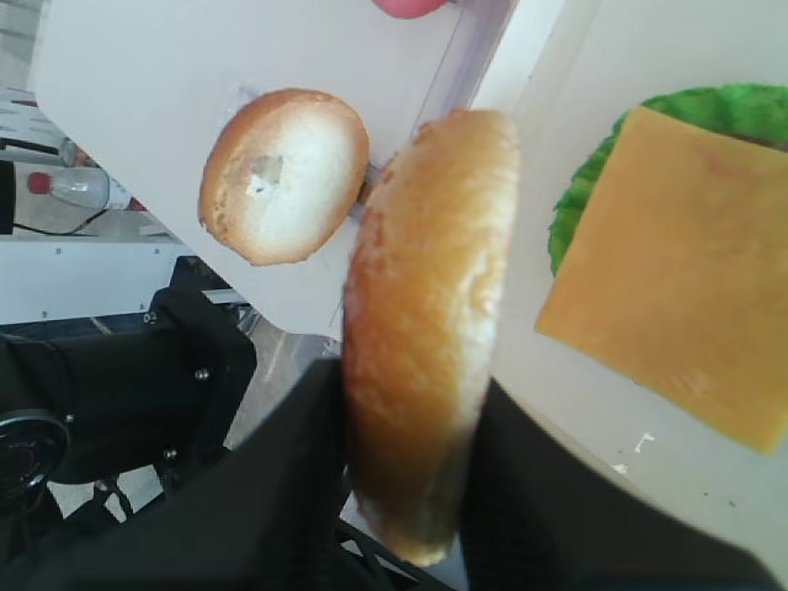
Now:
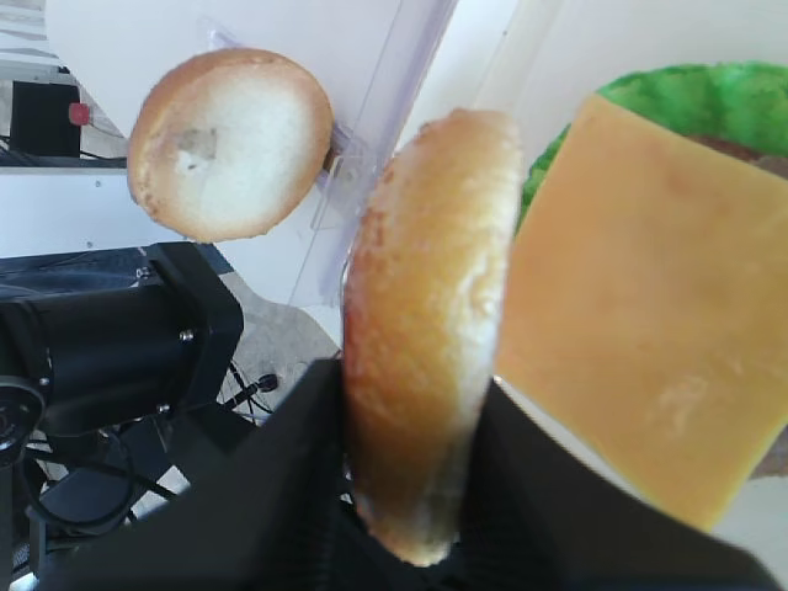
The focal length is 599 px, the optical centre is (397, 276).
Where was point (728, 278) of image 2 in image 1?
[764, 233]
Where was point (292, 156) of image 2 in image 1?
[335, 187]
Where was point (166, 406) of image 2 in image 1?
[174, 452]
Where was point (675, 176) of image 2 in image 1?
[713, 161]
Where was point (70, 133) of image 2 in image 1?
[2, 213]
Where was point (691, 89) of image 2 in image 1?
[705, 106]
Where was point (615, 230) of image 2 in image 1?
[666, 208]
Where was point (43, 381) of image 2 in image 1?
[69, 417]
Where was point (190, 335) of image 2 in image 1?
[205, 374]
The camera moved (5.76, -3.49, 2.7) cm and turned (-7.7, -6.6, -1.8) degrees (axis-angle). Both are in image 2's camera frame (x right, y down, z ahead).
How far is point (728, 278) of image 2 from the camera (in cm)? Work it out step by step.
In image 1: (764, 233)
Lens distortion: small
With the camera's turn undone = (764, 233) rotated by (7.7, 6.6, 1.8) degrees = (878, 158)
Disparity in x = 878 - 728 = 150 px
Pixels from centre = 878 - 397 = 481 px
Depth = (focal length * move right - pixels from centre * move ahead) / disparity = (599 * 5.76 - 481 * 2.7) / 150 = (3450.24 - 1298.7) / 150 = 2151.54 / 150 = 14.3 cm
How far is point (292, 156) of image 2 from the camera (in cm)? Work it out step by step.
In image 1: (335, 187)
Lens distortion: small
With the camera's turn undone = (335, 187) rotated by (7.7, 6.6, 1.8) degrees = (408, 102)
Disparity in x = 408 - 292 = 116 px
Pixels from centre = 408 - 397 = 11 px
Depth = (focal length * move right - pixels from centre * move ahead) / disparity = (599 * 5.76 - 11 * 2.7) / 116 = (3450.24 - 29.7) / 116 = 3420.54 / 116 = 29.5 cm
